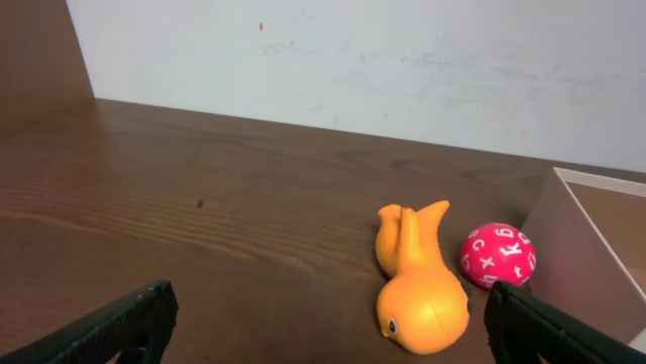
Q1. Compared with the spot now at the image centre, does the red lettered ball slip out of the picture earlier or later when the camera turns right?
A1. Later.

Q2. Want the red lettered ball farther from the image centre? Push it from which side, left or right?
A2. Left.

